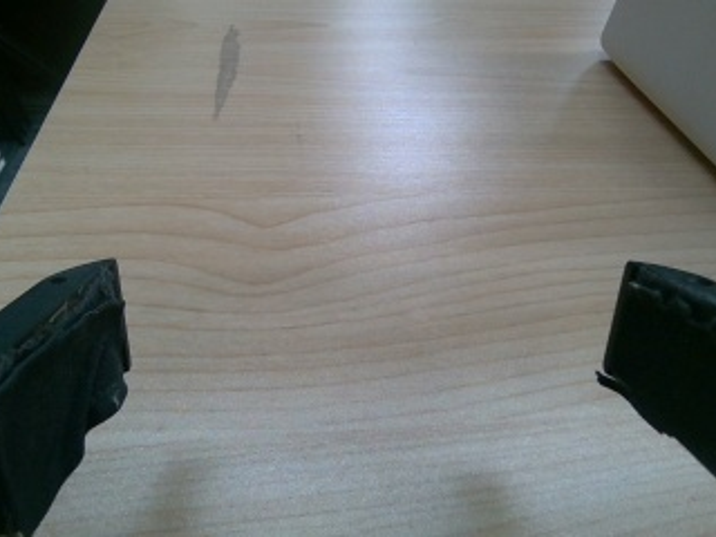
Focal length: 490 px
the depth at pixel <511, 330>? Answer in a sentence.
The distance between the lens and pixel <511, 330> is 150 millimeters.

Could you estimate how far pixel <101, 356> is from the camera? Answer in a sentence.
The distance between the lens and pixel <101, 356> is 77 millimeters.

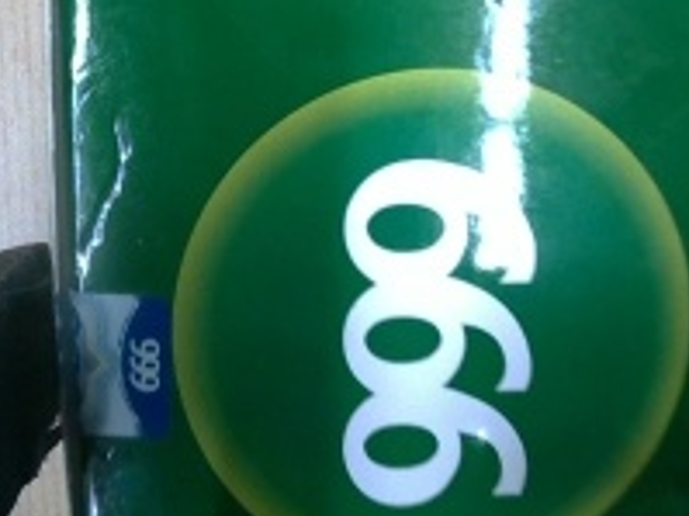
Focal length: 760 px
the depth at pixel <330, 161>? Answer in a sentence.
The distance between the lens and pixel <330, 161> is 74 millimeters.

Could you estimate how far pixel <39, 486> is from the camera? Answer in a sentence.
The distance between the lens and pixel <39, 486> is 155 millimeters.

